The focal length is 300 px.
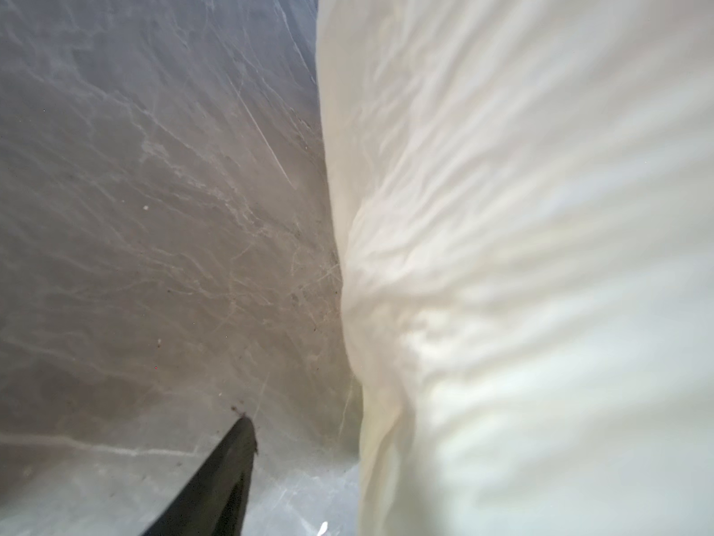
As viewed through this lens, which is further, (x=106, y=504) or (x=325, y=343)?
(x=325, y=343)

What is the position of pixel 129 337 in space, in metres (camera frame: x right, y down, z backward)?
(-0.090, 0.025, -0.115)

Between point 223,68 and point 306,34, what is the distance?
90mm

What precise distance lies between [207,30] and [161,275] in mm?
117

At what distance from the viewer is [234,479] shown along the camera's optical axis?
0.07 meters

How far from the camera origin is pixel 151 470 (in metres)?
0.12

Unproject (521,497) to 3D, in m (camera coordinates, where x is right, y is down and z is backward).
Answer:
(0.050, 0.066, -0.096)

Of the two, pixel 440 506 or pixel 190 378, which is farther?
pixel 190 378

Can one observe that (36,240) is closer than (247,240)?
Yes

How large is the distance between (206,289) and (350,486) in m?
0.20

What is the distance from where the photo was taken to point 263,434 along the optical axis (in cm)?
17.2

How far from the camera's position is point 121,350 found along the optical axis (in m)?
0.11

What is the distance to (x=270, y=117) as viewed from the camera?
0.18 metres

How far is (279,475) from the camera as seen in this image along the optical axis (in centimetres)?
18.2

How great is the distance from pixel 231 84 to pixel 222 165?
43 mm

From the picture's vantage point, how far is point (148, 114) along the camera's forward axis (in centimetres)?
12.2

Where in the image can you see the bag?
[548,278]

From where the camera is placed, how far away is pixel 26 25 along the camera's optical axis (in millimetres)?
90
